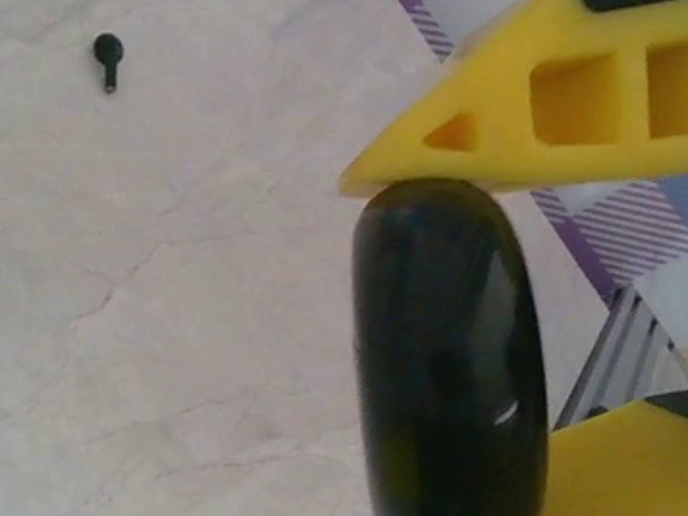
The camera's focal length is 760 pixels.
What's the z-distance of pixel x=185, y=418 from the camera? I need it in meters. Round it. Approx. 0.33 m
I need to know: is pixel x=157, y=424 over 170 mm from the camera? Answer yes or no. Yes
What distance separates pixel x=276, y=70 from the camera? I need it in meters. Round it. Approx. 0.51 m
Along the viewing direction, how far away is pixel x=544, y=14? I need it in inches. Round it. Approx. 3 in
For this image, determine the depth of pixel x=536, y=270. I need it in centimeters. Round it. Approx. 63 cm
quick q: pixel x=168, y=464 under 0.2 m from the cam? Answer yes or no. No
